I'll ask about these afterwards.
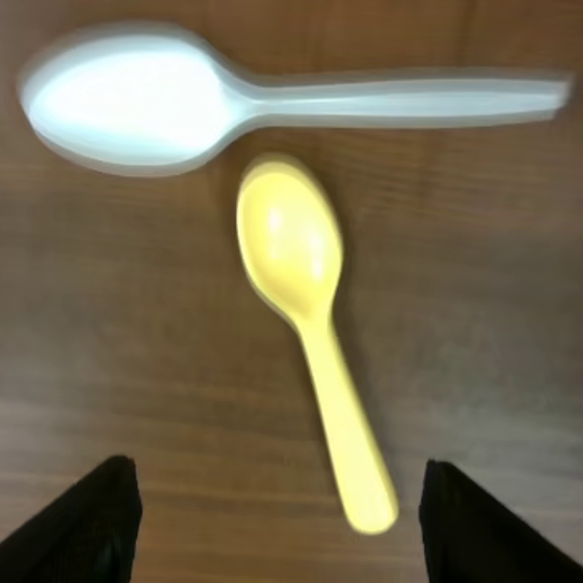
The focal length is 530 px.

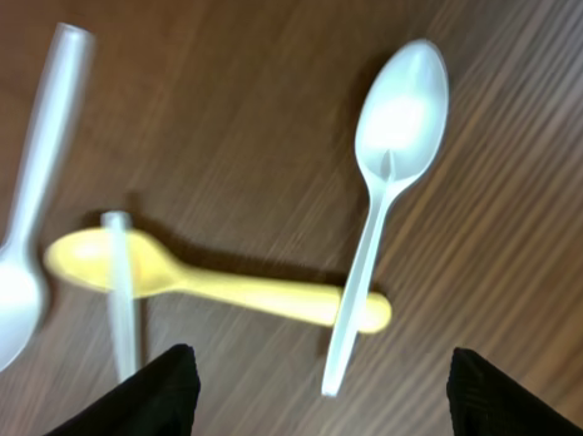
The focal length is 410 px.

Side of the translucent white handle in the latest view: left.
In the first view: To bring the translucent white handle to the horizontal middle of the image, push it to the left.
